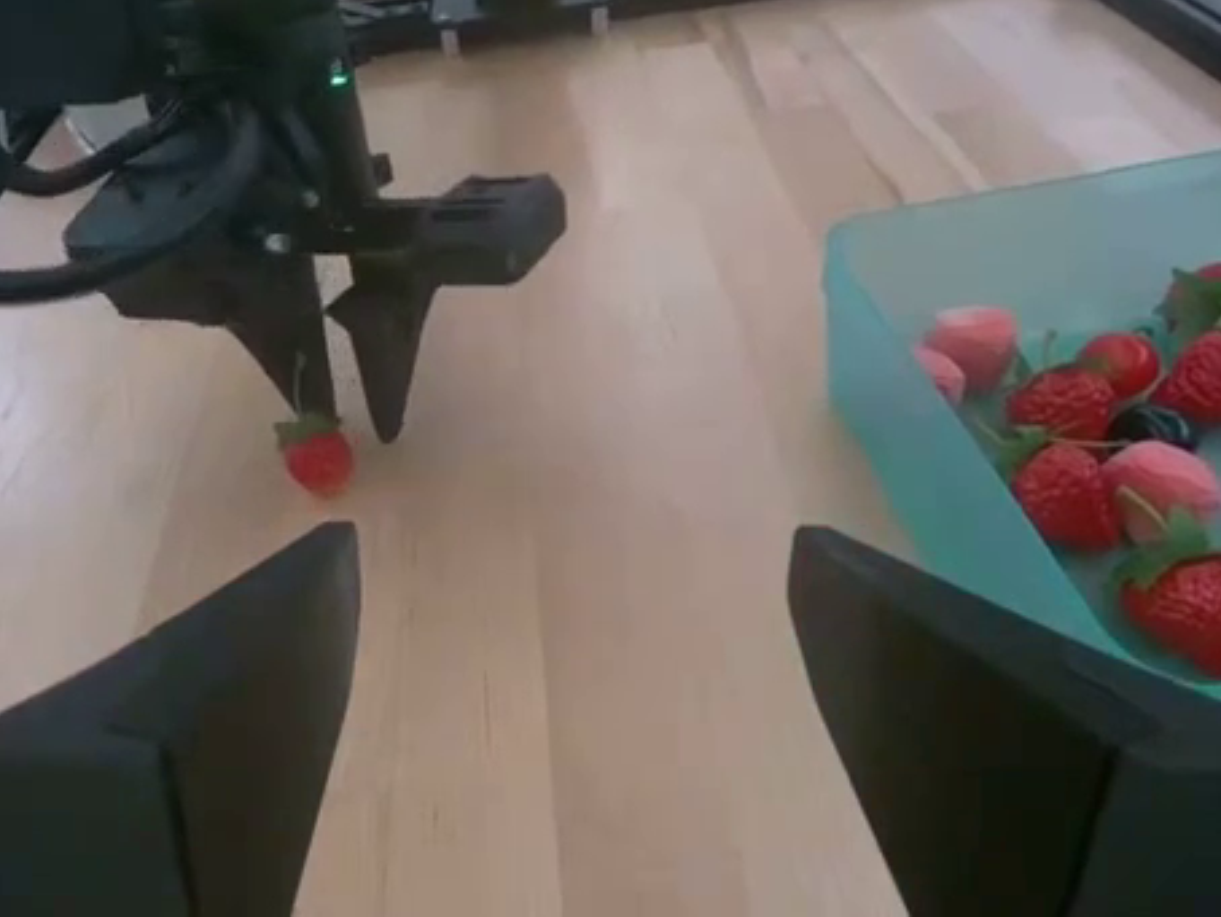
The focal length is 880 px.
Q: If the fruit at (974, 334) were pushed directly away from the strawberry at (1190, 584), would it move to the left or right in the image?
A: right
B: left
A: B
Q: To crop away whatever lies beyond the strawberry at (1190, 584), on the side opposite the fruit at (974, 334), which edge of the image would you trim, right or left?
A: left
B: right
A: B
